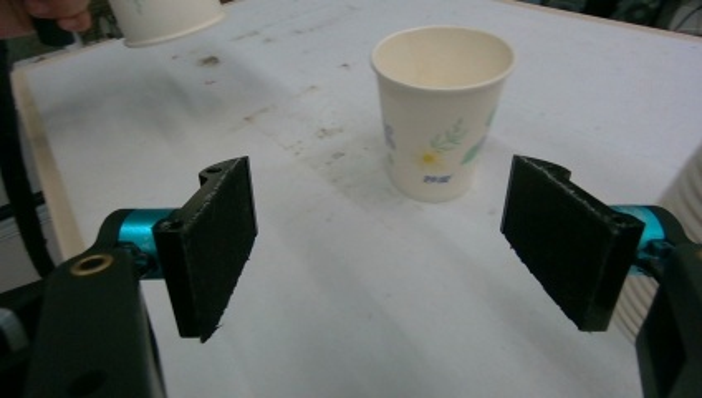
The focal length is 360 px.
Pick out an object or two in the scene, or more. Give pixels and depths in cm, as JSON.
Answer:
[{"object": "upright cup", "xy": [442, 113], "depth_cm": 16.6}]

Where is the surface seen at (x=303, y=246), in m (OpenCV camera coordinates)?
(-0.026, 0.027, 0.203)

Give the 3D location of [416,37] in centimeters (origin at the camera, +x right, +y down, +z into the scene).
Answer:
(3.7, -9.2, 20.4)

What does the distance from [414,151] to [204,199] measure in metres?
0.132

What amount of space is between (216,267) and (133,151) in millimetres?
254

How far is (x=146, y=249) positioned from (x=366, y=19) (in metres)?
0.446

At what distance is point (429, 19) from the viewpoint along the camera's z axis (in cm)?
43.2

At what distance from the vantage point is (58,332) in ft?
0.167

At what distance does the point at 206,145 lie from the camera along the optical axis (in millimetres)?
282

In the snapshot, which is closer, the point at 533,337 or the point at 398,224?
the point at 533,337

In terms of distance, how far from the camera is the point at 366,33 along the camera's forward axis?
0.415 metres

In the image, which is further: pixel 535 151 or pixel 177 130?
pixel 177 130

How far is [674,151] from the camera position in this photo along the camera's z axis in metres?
0.231

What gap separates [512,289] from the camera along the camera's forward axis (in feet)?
0.567

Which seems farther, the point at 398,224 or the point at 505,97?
the point at 505,97

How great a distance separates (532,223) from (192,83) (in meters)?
0.358

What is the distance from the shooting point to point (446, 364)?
0.498ft

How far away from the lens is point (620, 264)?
0.232ft
